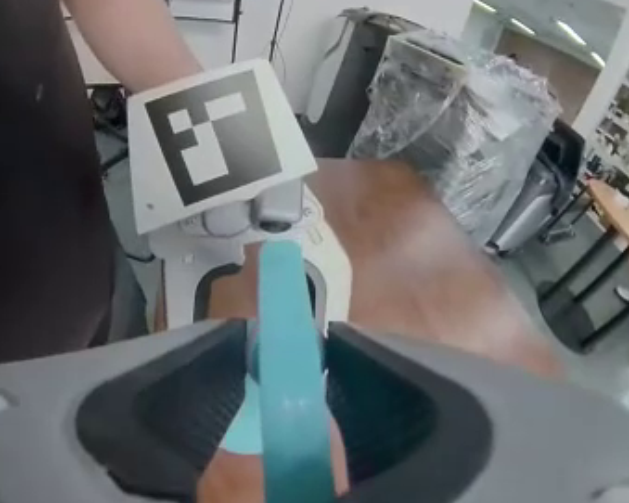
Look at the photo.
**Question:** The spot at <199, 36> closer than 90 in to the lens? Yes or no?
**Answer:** Yes.

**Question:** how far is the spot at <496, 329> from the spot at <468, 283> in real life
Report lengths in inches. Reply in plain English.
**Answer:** Straight-line distance, the spot at <468, 283> to the spot at <496, 329>: 3.7 in.

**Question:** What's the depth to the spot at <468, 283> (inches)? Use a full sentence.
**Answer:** The distance between the lens and the spot at <468, 283> is 19.4 in.

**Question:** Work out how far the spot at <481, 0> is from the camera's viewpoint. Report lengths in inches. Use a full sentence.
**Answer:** The camera is separated from the spot at <481, 0> by 130.7 in.

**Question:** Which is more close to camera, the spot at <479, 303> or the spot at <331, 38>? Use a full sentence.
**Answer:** Between the spot at <479, 303> and the spot at <331, 38>, the one closer to the camera is the spot at <479, 303>.

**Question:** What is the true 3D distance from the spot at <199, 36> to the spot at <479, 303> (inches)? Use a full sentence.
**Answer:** Going straight from the spot at <199, 36> to the spot at <479, 303> covers 70.0 in.

